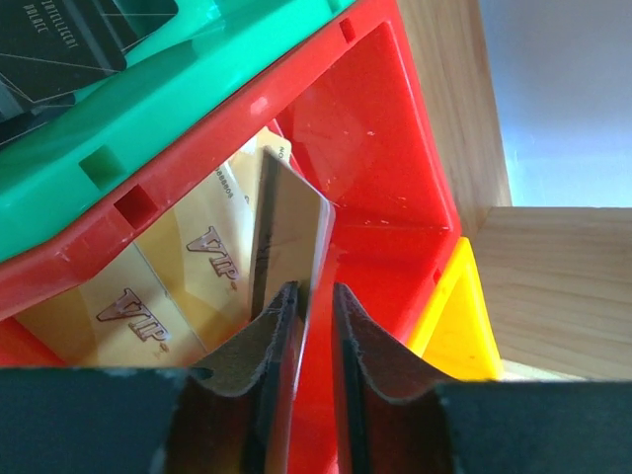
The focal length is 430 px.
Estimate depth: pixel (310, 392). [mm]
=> 165 mm
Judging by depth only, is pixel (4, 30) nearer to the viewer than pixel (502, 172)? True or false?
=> true
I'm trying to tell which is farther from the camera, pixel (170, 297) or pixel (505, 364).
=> pixel (505, 364)
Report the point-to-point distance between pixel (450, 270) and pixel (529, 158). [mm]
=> 358 mm
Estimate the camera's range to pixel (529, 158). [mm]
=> 490 mm
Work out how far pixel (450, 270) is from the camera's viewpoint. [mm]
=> 202 mm
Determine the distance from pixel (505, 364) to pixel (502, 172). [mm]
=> 251 mm
